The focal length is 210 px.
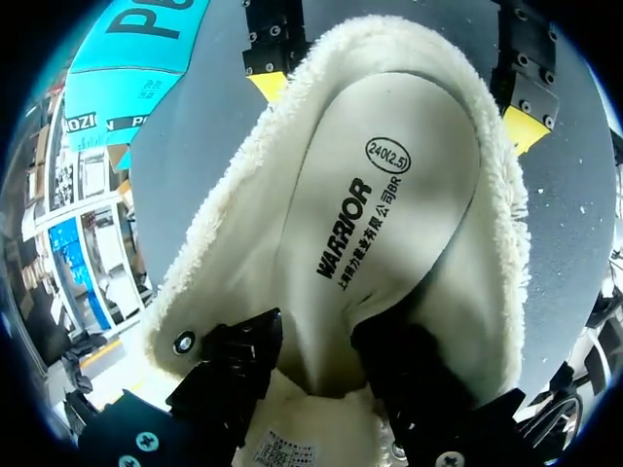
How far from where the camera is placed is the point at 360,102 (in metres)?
0.060

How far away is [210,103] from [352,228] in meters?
0.164

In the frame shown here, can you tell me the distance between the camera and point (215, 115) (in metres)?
0.133

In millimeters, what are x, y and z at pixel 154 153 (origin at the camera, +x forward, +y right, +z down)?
(201, -226, -119)

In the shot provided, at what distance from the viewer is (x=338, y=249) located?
82mm

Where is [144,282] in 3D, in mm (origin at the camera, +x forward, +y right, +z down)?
(1700, -1973, 504)

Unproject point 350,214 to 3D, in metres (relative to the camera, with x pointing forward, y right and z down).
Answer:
(0.077, 0.013, -0.009)

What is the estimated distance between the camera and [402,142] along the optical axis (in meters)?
0.061

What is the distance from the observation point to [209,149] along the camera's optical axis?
145 millimetres

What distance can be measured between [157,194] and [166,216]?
0.043 m

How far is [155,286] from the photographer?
340mm

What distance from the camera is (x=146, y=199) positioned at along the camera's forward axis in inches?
9.69

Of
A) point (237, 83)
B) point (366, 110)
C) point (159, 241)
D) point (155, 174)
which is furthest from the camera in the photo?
point (159, 241)

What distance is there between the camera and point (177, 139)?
0.544 feet

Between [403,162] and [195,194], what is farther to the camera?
[195,194]

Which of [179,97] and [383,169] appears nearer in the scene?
[383,169]

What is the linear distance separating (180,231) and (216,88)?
6.29 inches

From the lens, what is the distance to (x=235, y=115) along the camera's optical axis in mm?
124

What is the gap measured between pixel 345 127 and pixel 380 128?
0.49 inches

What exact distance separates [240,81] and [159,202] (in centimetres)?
20.4

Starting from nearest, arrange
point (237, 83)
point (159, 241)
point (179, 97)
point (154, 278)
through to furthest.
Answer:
1. point (237, 83)
2. point (179, 97)
3. point (159, 241)
4. point (154, 278)

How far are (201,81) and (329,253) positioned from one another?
0.203m

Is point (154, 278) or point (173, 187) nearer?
point (173, 187)
